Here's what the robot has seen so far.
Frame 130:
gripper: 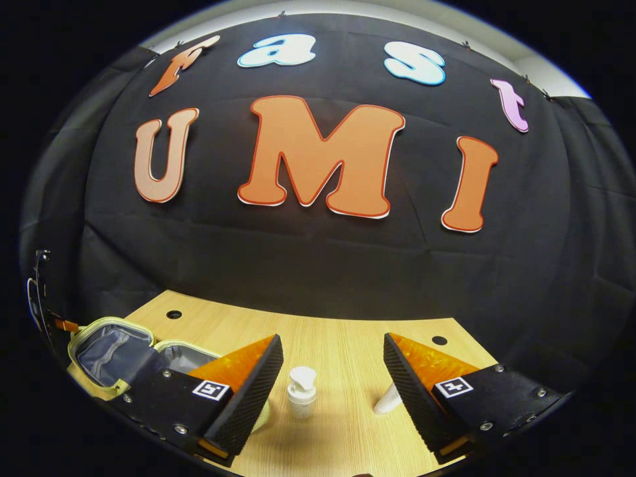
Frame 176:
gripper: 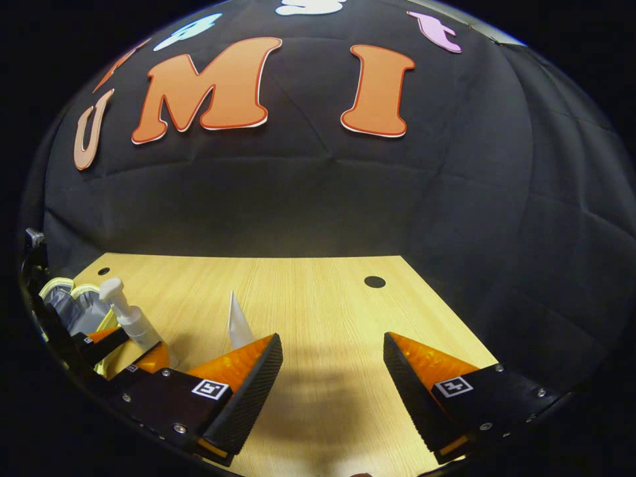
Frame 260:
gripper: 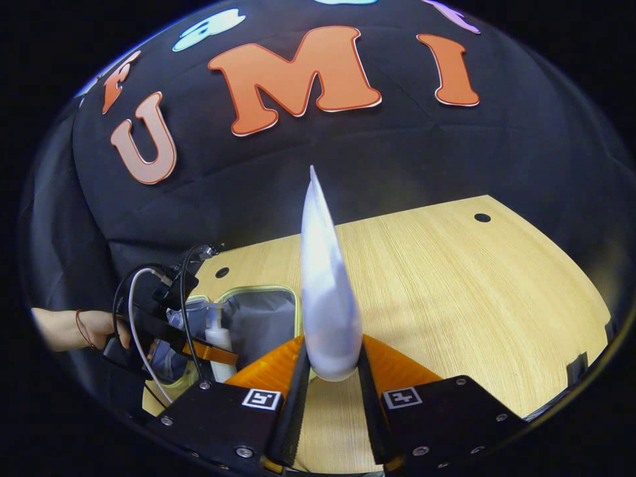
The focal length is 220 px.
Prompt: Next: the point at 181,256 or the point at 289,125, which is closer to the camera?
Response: point at 289,125

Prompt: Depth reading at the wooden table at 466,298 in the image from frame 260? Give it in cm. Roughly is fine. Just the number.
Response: 34

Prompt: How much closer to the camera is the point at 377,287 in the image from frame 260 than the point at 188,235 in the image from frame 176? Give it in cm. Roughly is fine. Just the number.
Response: 8

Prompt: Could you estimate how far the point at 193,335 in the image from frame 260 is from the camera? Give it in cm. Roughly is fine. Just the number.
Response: 39

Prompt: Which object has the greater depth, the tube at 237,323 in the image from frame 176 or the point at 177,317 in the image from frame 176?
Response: point at 177,317 in the image from frame 176

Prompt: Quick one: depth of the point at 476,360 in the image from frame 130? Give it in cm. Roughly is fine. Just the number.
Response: 40

